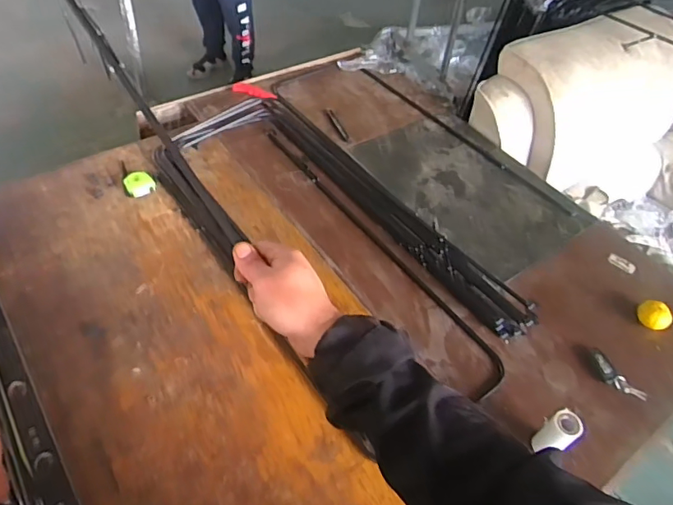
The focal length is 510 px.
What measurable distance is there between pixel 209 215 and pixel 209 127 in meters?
0.288

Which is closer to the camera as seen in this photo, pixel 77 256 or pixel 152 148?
pixel 77 256

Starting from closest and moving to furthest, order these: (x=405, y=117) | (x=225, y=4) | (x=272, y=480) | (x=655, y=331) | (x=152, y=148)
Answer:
(x=272, y=480) → (x=655, y=331) → (x=152, y=148) → (x=405, y=117) → (x=225, y=4)

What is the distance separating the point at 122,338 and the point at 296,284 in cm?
60.9

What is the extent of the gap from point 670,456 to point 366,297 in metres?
1.430

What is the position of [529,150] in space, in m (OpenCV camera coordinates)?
(0.586, -0.308, 1.547)

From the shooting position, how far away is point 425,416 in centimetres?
44.1

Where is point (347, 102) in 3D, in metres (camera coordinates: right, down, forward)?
(0.032, -0.450, 1.539)

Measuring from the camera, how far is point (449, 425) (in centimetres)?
44.4

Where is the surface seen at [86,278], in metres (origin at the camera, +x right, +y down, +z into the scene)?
(-0.513, 0.053, 1.062)

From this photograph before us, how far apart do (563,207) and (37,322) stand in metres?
1.225

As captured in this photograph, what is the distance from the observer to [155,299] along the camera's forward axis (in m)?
1.041

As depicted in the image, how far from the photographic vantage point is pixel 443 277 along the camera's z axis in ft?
3.672

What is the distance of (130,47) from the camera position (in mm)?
2457

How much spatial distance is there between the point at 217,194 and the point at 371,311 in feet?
1.555

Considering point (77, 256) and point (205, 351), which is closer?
point (205, 351)

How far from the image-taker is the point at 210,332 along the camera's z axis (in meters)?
1.010

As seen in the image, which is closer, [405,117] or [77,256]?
[77,256]

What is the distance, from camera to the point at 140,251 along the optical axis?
3.657 ft

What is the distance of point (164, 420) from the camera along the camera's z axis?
887mm

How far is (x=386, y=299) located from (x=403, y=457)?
62.8 cm

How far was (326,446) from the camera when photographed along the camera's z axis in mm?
888

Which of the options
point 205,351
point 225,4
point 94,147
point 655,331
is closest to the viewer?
point 205,351
